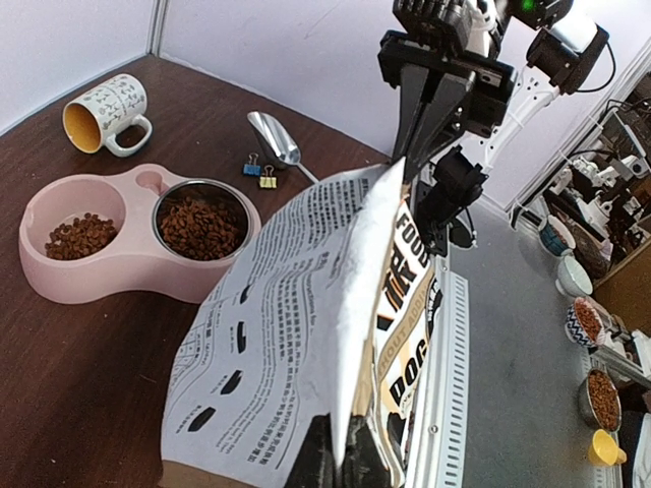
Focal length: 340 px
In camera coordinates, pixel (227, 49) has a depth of 0.68 meters.
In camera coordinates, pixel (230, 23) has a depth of 0.64 meters.
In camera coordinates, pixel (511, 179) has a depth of 0.75 meters.
